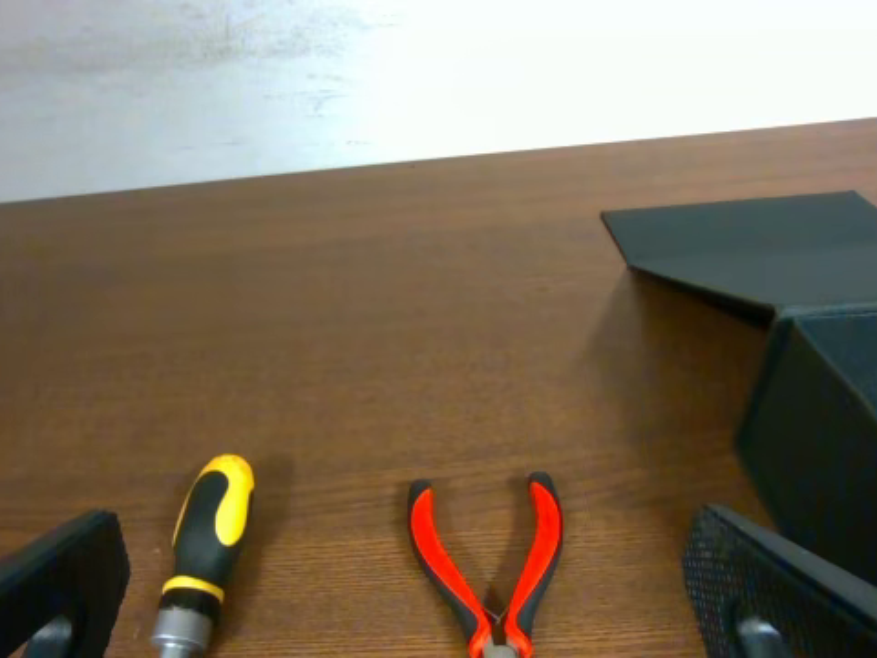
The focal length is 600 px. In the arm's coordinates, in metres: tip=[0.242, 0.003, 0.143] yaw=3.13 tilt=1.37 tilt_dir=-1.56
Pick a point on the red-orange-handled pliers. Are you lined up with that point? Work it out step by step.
Red-orange-handled pliers: pixel (441, 569)
Where the gripper would land if it went straight down: below the image
Gap right in the image ≈ 0.001 m
Gap up in the image ≈ 0.077 m
Image right, in the arm's axes = (cos(yaw), sin(yaw)) = (cos(3.13), sin(3.13)) = (-1.000, 0.012)
Image up, in the arm's axes = (-sin(yaw), cos(yaw)) = (-0.012, -1.000)
Move = gap right * image right + gap up * image up = 0.001 * (-1.000, 0.012) + 0.077 * (-0.012, -1.000) = (-0.002, -0.077) m
New position = tip + move = (0.242, 0.003) + (-0.002, -0.077) = (0.240, -0.074) m
Length of the move = sqrt((-0.002)^2 + (-0.077)^2) = 0.077 m
Lined up (within 0.02 m)? 0.077 >= 0.02, so no
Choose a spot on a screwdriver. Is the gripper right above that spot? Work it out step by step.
Screwdriver: pixel (214, 512)
Where the gripper would land if it went straight down: below the image
Gap right in the image ≈ -0.094 m
Gap up in the image ≈ 0.097 m
Image right, in the arm's axes = (cos(yaw), sin(yaw)) = (cos(3.13), sin(3.13)) = (-1.000, 0.012)
Image up, in the arm's axes = (-sin(yaw), cos(yaw)) = (-0.012, -1.000)
Move = gap right * image right + gap up * image up = -0.094 * (-1.000, 0.012) + 0.097 * (-0.012, -1.000) = (0.093, -0.098) m
New position = tip + move = (0.242, 0.003) + (0.093, -0.098) = (0.335, -0.095) m
Length of the move = sqrt(0.093^2 + (-0.098)^2) = 0.135 m
Lined up (within 0.02 m)? 0.135 >= 0.02, so no
